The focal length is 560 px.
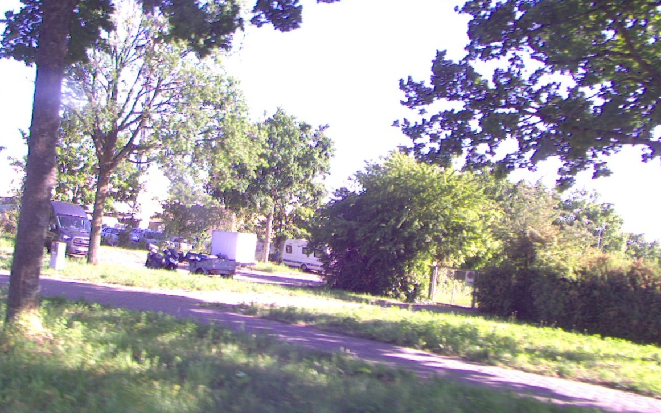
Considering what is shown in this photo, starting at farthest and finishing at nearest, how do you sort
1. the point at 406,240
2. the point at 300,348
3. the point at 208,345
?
the point at 406,240 → the point at 300,348 → the point at 208,345

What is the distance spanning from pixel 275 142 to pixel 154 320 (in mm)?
31694

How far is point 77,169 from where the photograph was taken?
37464 mm

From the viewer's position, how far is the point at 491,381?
7015 mm

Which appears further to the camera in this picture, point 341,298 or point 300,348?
point 341,298

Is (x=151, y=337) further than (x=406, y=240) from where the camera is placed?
No

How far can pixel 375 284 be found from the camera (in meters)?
23.1

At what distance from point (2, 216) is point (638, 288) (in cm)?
3770

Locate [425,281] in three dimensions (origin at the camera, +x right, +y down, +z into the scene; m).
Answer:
(3.92, 3.01, 23.12)

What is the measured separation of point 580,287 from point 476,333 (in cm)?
792

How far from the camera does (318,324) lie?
9.89 m

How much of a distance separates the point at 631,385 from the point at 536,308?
11551mm

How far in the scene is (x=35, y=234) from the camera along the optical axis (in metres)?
5.80

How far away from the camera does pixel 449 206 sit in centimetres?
2013

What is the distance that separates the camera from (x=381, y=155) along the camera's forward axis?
22.4 meters

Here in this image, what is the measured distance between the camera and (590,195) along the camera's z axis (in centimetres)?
6326

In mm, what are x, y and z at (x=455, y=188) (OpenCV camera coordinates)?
(4335, -579, 19899)

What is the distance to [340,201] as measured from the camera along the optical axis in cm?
2231

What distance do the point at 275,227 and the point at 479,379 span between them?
43163mm

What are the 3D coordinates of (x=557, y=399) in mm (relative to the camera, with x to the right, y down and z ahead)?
(2628, 2157, 6424)

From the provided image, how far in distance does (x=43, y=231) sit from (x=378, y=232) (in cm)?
1577

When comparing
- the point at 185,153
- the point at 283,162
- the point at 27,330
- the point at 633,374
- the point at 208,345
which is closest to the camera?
the point at 27,330

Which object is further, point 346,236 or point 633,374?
point 346,236
